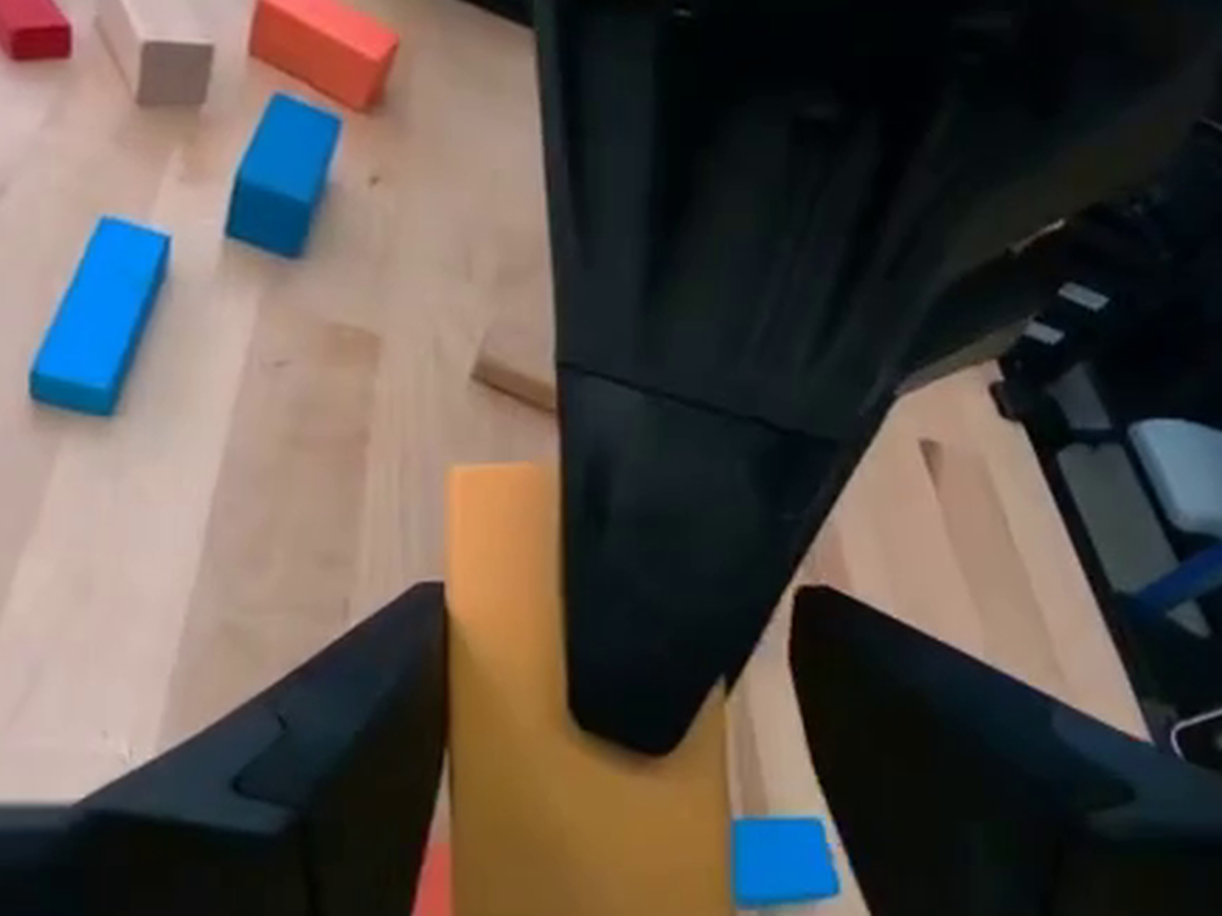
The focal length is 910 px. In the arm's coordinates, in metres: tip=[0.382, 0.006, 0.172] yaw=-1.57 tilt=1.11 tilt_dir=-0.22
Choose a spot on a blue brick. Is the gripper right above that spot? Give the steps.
Blue brick: pixel (99, 321)
Spot straight below the gripper: (625, 640)
Error right in the picture ~ -0.105 m
Error up in the picture ~ 0.175 m
Picture right, in the arm's axes = (cos(yaw), sin(yaw)) = (cos(-1.57), sin(-1.57)) = (0.001, -1.000)
Picture up, in the arm's axes = (-sin(yaw), cos(yaw)) = (1.000, 0.001)
Move = error right * picture right + error up * picture up = -0.105 * (0.001, -1.000) + 0.175 * (1.000, 0.001) = (0.175, 0.105) m
Goal = tip + move = (0.382, 0.006) + (0.175, 0.105) = (0.557, 0.111) m
Distance to move = sqrt(0.175**2 + 0.105**2) = 0.204 m
Lined up (within 0.02 m)? 0.204 >= 0.02, so no
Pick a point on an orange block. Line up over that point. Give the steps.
Orange block: pixel (318, 37)
Spot straight below the gripper: (625, 640)
Error right in the picture ~ -0.071 m
Error up in the picture ~ 0.366 m
Picture right, in the arm's axes = (cos(yaw), sin(yaw)) = (cos(-1.57), sin(-1.57)) = (0.001, -1.000)
Picture up, in the arm's axes = (-sin(yaw), cos(yaw)) = (1.000, 0.001)
Move = error right * picture right + error up * picture up = -0.071 * (0.001, -1.000) + 0.366 * (1.000, 0.001) = (0.366, 0.071) m
Goal = tip + move = (0.382, 0.006) + (0.366, 0.071) = (0.748, 0.077) m
Distance to move = sqrt(0.366**2 + 0.071**2) = 0.373 m
Lined up to begin with (within 0.02 m)? 0.373 >= 0.02, so no
